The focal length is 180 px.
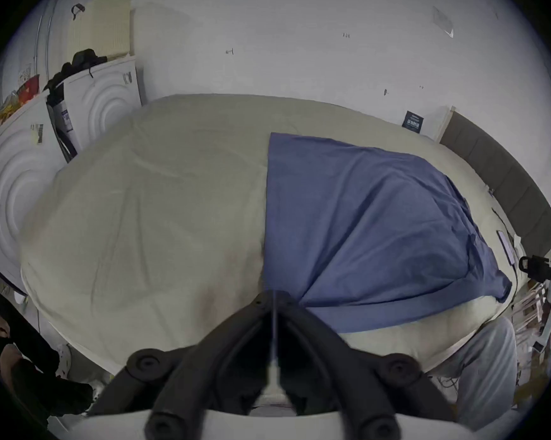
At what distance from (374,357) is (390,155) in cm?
54.6

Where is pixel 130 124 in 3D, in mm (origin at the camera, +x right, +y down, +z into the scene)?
(-589, -385, 496)

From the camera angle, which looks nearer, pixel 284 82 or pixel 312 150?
pixel 312 150

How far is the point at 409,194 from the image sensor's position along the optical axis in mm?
344

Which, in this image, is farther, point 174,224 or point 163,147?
point 163,147

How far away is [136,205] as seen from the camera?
244mm

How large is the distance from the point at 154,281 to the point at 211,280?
2.93 inches

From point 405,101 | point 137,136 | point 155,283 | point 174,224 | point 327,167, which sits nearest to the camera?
point 155,283

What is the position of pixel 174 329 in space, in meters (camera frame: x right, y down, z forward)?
(-0.105, 0.115, 0.145)

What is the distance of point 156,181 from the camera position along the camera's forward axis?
285 mm

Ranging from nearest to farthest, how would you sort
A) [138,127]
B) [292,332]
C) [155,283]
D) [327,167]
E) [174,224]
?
[292,332]
[155,283]
[174,224]
[327,167]
[138,127]

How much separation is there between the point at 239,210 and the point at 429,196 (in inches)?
18.43

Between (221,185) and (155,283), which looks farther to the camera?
(221,185)

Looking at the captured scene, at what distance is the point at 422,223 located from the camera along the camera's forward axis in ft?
0.934

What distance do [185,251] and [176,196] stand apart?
0.360ft

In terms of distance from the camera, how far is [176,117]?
51.2cm

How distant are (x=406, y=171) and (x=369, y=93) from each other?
2.685 feet

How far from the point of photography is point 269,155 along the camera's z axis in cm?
36.4

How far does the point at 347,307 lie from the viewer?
0.587ft

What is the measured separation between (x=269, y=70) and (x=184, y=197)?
0.985 meters

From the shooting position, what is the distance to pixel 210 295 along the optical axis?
17.7 centimetres

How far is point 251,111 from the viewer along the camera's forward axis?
0.580 m

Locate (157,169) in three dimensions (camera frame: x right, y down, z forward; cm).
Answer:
(-24.4, -10.4, 30.8)
